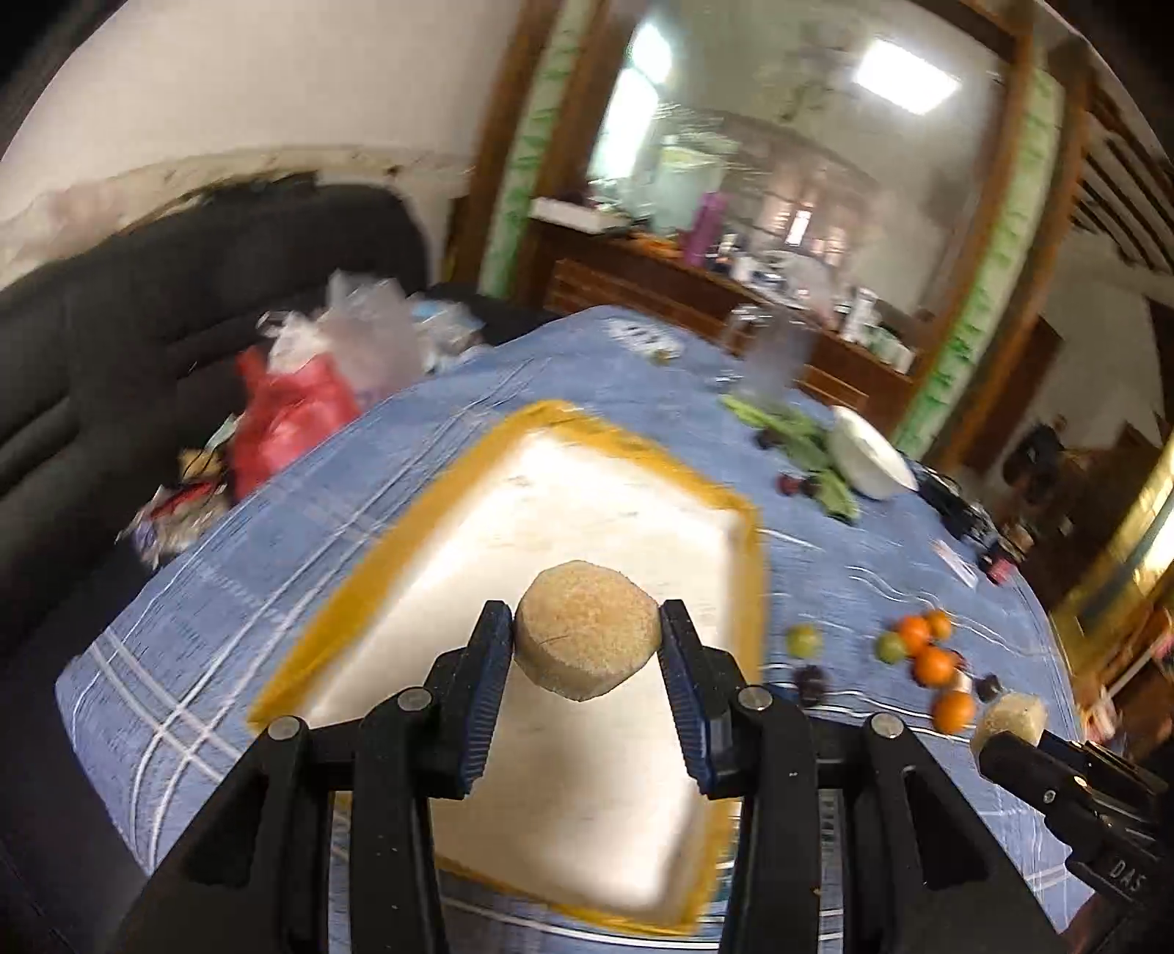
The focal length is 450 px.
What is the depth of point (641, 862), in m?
0.150
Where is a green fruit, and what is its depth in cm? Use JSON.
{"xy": [805, 641], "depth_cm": 26.1}
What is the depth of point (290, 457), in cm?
53.6
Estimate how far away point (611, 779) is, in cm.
18.1
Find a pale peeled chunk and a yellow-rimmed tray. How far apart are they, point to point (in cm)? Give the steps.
Pale peeled chunk: pixel (585, 627), depth ~ 10.7 cm
Yellow-rimmed tray: pixel (585, 813), depth ~ 16.5 cm
Difference in the image plane ~ 10.9 cm
Depth difference = 16.5 - 10.7 = 5.8 cm
Straight-line distance = sqrt(difference in the image plane**2 + depth difference**2) = sqrt(10.9**2 + 5.8**2) = 12.3 cm
